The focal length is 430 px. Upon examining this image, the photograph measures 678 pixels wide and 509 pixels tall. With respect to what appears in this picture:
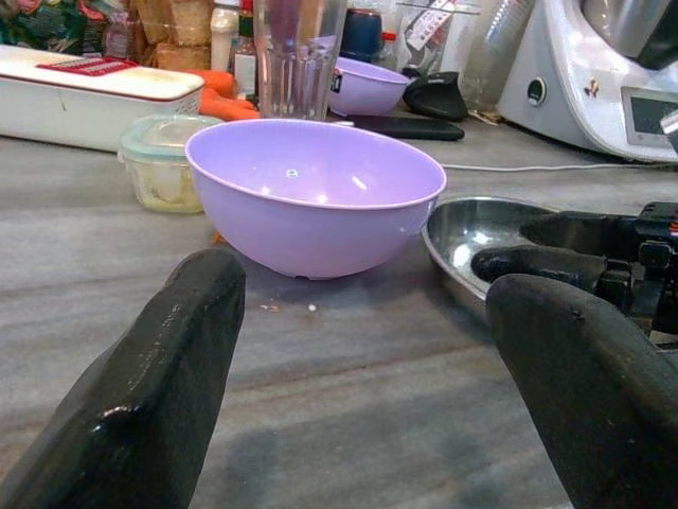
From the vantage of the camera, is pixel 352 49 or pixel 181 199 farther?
pixel 352 49

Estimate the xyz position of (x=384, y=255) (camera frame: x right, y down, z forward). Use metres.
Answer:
(0.020, 0.001, 0.209)

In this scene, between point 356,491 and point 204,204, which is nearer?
point 356,491

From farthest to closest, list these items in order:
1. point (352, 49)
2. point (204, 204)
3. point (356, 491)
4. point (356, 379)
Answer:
point (352, 49), point (204, 204), point (356, 379), point (356, 491)

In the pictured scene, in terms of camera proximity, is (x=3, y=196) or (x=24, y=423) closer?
(x=24, y=423)

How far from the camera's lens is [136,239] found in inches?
9.76

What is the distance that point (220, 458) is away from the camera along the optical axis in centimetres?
13.9

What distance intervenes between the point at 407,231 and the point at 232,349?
12.6 centimetres

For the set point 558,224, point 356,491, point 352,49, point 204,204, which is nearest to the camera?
point 356,491

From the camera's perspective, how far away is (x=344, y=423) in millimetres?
158

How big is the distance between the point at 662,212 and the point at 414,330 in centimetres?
13.5

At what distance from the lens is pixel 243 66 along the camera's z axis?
552mm

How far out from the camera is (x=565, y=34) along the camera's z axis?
566 mm

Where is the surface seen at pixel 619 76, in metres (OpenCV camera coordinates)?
(0.372, -0.237, 0.569)

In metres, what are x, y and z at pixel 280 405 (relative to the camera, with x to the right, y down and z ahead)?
(-0.023, 0.057, 0.161)

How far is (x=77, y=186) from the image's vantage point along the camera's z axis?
0.297 metres

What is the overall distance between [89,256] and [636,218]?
0.280 m

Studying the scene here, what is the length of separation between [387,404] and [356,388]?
0.045 ft

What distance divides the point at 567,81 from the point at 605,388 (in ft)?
2.014

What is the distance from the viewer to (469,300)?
21.9cm

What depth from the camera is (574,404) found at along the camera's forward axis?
72mm

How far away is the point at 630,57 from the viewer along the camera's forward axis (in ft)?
1.920

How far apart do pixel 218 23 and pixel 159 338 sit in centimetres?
58.1
